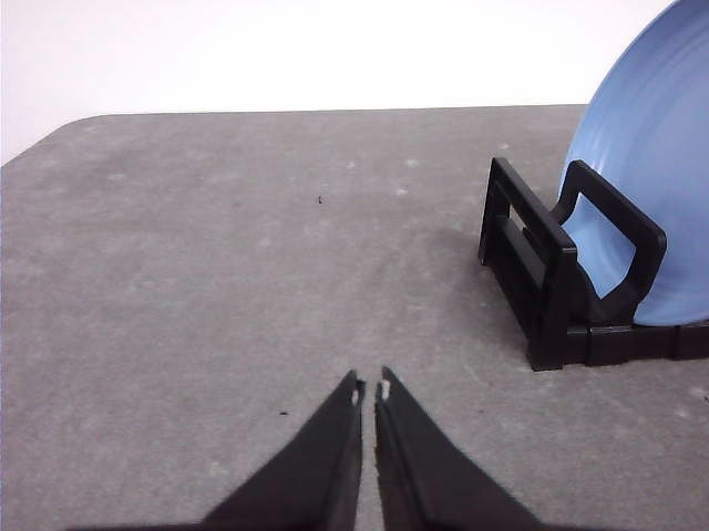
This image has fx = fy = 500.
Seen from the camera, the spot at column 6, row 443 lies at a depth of 9.5 in.
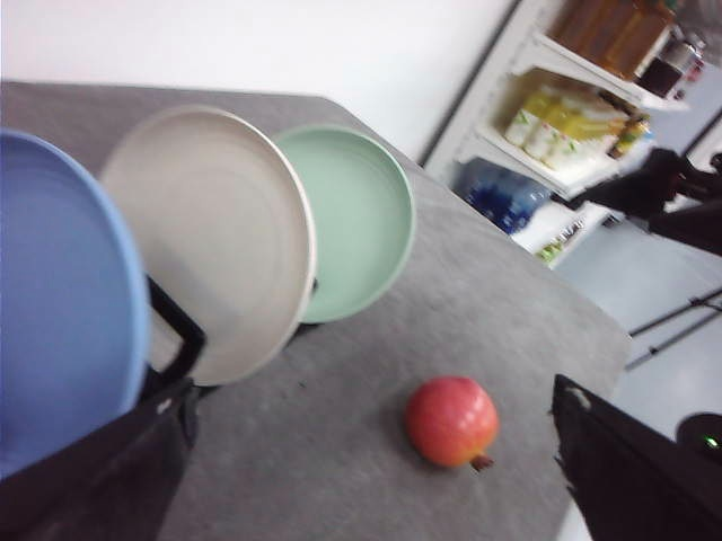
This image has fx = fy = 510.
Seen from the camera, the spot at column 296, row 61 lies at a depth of 36.2 in.
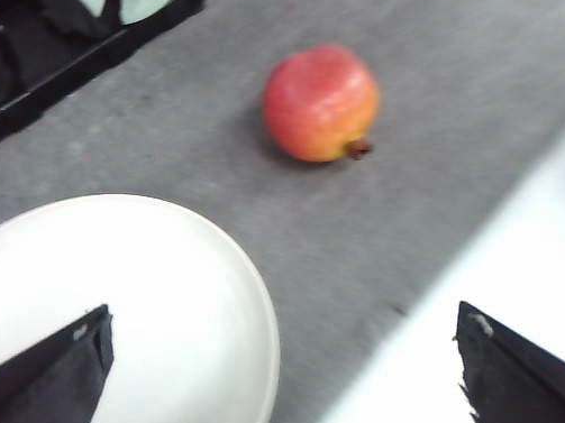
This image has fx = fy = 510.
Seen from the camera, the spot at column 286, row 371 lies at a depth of 12.2 in.
